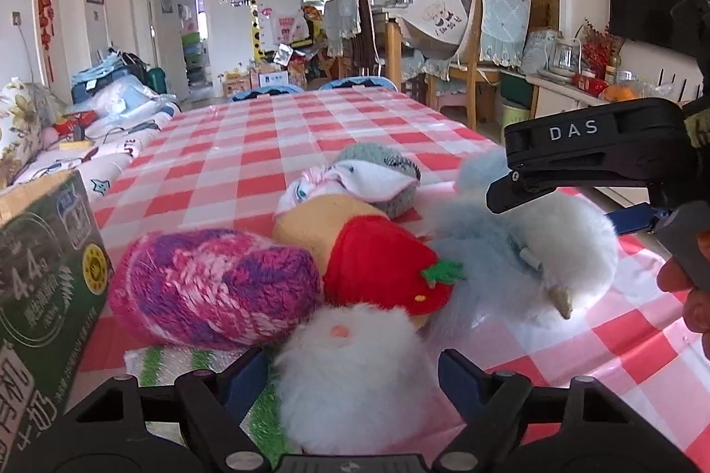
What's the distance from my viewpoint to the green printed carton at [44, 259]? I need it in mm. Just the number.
158
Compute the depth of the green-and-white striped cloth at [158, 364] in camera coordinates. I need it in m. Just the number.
0.175
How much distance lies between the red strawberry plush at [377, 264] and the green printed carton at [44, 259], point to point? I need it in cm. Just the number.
19.3
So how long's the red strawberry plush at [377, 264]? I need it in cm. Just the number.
6.4
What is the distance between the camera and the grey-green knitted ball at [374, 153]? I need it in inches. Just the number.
12.2
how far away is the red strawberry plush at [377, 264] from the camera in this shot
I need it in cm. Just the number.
16.9
